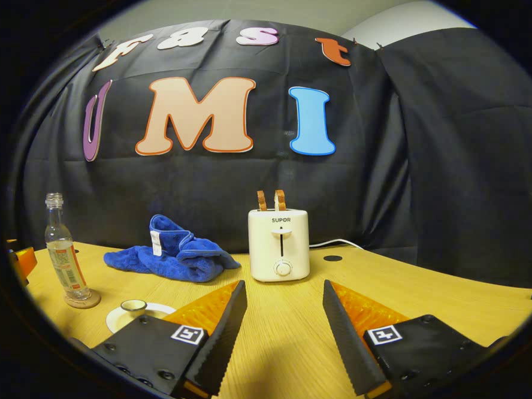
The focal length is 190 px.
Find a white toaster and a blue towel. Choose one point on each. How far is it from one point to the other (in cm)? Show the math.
White toaster: pixel (279, 241), depth ≈ 36.2 cm
Blue towel: pixel (191, 260), depth ≈ 33.6 cm
Gap in the image plane ≈ 18.4 cm
Depth gap = 36.2 − 33.6 = 2.6 cm
Total distance = √(gap in the image plane² + depth gap²) = √(18.4² + 2.6²) = 18.6 cm
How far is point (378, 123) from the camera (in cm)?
67.2
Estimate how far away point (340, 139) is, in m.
0.647
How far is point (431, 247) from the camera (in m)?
0.583
